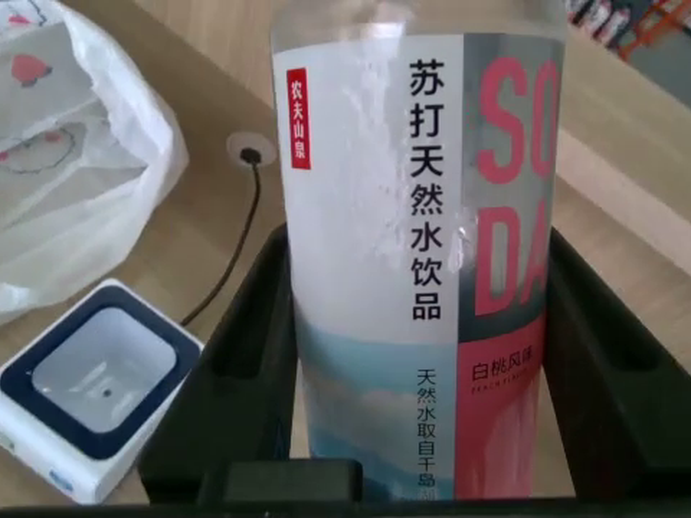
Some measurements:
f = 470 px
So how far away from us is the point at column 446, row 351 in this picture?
0.082 metres
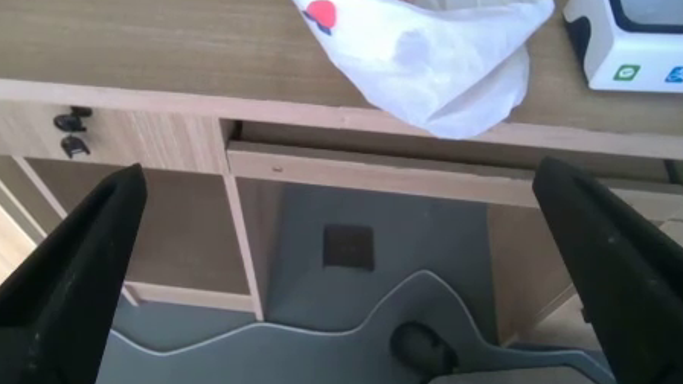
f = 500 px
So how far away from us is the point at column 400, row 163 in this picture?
0.555 metres
